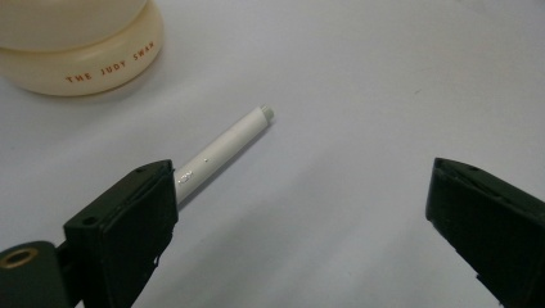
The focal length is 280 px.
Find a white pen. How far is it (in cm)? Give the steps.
Position in the image: (221, 150)
Edges: (213, 143), (229, 161)
Apparent span = √((229 - 213)² + (161 - 143)²) = 24 px
Actual span ≈ 1.3 cm
Depth = focal length × actual span / apparent span = 280 × 1.3 / 24 = 15.2 cm
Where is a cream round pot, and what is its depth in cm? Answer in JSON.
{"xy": [80, 44], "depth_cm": 14.3}
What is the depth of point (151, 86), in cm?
18.2
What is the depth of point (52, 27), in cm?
13.1
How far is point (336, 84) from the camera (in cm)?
19.8
